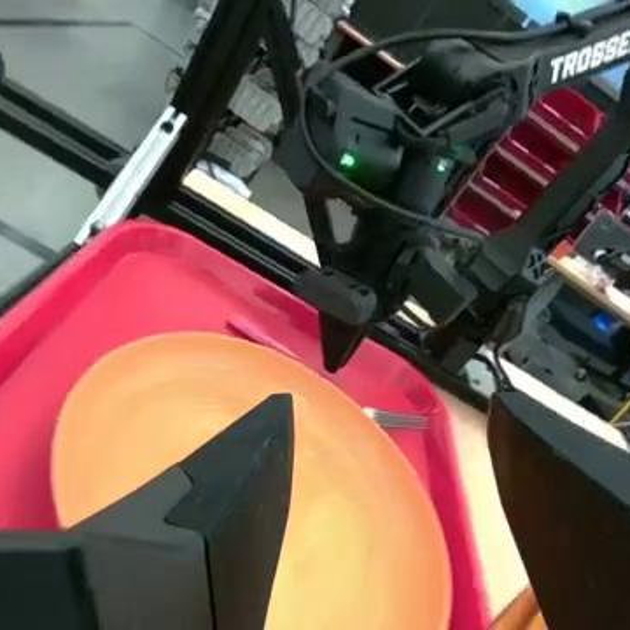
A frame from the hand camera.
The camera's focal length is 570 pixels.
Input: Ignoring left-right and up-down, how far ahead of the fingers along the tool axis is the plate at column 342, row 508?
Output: Approximately 216 mm.
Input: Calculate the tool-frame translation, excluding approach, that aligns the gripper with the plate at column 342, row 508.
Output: Left: 6 mm; down: 199 mm.
